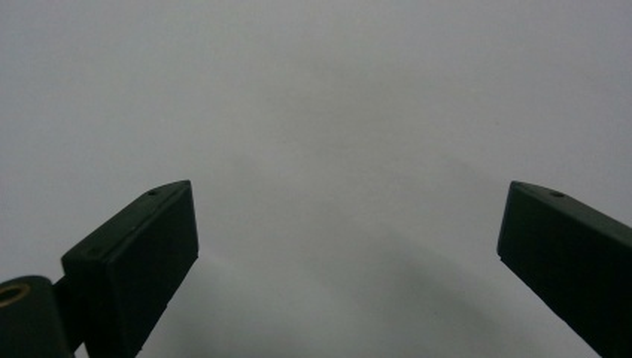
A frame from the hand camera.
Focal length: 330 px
Between the spot at pixel (450, 297) and the spot at pixel (191, 127), the one more in the foreground is the spot at pixel (450, 297).
Of the spot at pixel (119, 266) and the spot at pixel (280, 146), the one nearer the lens is the spot at pixel (119, 266).
The distance from the camera to the spot at pixel (488, 109) is 15.7 cm.
